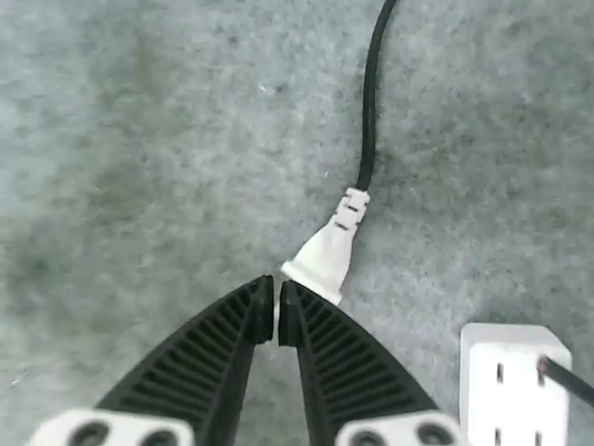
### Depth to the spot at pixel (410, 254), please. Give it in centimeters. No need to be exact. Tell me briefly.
Somewhere near 15 cm.

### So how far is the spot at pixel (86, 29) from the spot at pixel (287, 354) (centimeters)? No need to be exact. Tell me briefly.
Straight line: 15 cm.

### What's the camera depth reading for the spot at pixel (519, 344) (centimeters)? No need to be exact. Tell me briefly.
Around 13 cm.

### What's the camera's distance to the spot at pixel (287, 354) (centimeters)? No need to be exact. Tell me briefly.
The spot at pixel (287, 354) sits about 16 cm away.

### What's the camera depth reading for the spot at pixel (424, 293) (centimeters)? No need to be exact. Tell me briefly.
Somewhere near 15 cm.

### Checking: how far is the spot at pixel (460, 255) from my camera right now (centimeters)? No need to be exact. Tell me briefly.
About 15 cm from the camera.

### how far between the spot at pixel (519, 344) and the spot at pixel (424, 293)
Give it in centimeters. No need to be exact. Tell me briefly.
My estimate is 3 cm.

